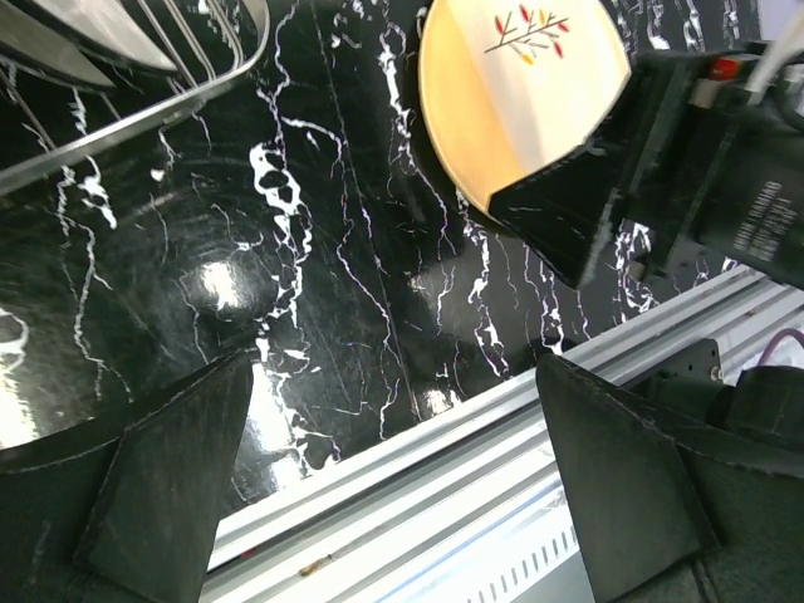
how far sideways is the glossy cream-rimmed round plate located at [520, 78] from the tool tip
Report lengths in meters. Round it. -> 0.09 m to the right
What's the approach-axis offset to the glossy cream-rimmed round plate from the fingertips in meters? Round it. -> Approx. 0.28 m
